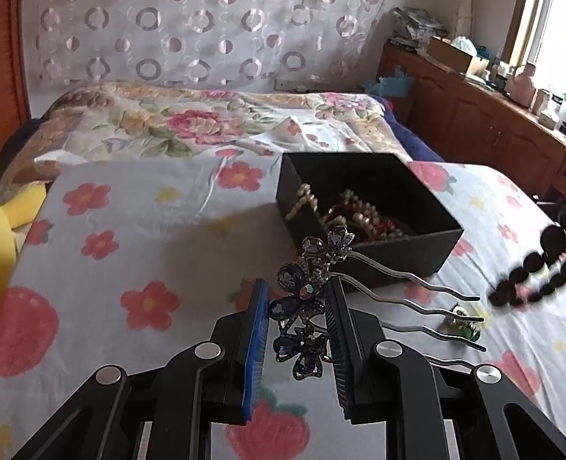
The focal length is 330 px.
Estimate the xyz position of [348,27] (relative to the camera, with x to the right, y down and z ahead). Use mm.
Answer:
(425, -1324, 1831)

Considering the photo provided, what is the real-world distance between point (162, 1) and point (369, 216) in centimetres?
190.1

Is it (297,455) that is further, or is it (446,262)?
(446,262)

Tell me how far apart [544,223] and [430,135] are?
155.1 centimetres

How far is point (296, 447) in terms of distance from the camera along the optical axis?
0.536 ft

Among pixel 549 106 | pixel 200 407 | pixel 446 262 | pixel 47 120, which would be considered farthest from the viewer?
pixel 549 106

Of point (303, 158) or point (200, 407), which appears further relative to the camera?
point (303, 158)

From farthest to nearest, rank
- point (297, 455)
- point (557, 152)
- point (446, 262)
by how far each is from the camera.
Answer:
1. point (557, 152)
2. point (446, 262)
3. point (297, 455)

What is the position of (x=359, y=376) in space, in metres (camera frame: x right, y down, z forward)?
(0.018, 0.037, 0.074)

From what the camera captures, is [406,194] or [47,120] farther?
[47,120]

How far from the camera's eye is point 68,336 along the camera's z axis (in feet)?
0.615

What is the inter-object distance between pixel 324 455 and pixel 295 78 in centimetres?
219.2

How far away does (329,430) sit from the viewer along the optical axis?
6.83 inches

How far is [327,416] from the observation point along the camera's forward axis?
7.12 inches

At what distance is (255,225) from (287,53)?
196.0 cm

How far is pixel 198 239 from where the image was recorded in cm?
28.1

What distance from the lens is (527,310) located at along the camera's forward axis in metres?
0.259

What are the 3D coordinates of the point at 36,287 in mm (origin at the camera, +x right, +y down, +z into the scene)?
(-199, 51, 208)

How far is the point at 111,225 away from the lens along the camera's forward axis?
27.6 cm

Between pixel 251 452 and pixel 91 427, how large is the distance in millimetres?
138

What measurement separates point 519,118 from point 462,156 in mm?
424

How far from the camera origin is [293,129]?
102.9 cm

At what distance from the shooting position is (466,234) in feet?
1.123
